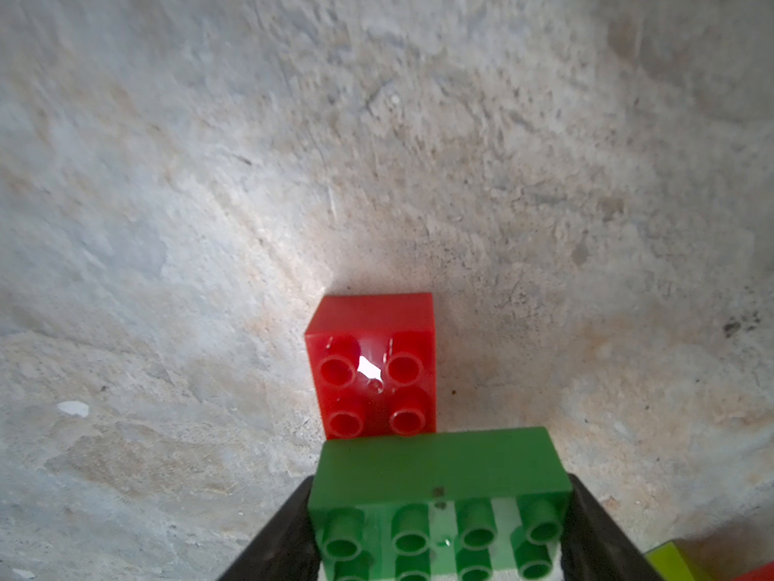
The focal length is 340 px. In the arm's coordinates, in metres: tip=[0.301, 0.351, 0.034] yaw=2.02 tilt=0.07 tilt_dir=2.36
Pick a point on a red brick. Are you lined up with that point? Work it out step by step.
Red brick: at (378, 364)
Spot straight below the gripper: (436, 489)
Error right in the picture ≈ -0.014 m
Error up in the picture ≈ 0.038 m
Picture right, in the arm's axes = (cos(yaw), sin(yaw)) = (cos(2.02), sin(2.02)) = (-0.434, 0.901)
Picture up, in the arm's axes = (-sin(yaw), cos(yaw)) = (-0.901, -0.434)
Move = error right × picture right + error up × picture up = -0.014 × (-0.434, 0.901) + 0.038 × (-0.901, -0.434) = (-0.028, -0.029) m
New position = tip + move = (0.301, 0.351) + (-0.028, -0.029) = (0.273, 0.322) m
Length of the move = √((-0.028)² + (-0.029)²) = 0.040 m
Lined up (within 0.02 m)? 0.040 ≥ 0.02, so no
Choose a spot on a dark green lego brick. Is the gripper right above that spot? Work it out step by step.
Dark green lego brick: at (439, 473)
Spot straight below the gripper: (436, 489)
Error right in the picture ≈ 0.001 m
Error up in the picture ≈ 0.015 m
Picture right, in the arm's axes = (cos(yaw), sin(yaw)) = (cos(2.02), sin(2.02)) = (-0.434, 0.901)
Picture up, in the arm's axes = (-sin(yaw), cos(yaw)) = (-0.901, -0.434)
Move = error right × picture right + error up × picture up = 0.001 × (-0.434, 0.901) + 0.015 × (-0.901, -0.434) = (-0.014, -0.006) m
New position = tip + move = (0.301, 0.351) + (-0.014, -0.006) = (0.287, 0.345) m
Length of the move = √((-0.014)² + (-0.006)²) = 0.015 m
Lined up (within 0.02 m)? 0.015 < 0.02, so yes
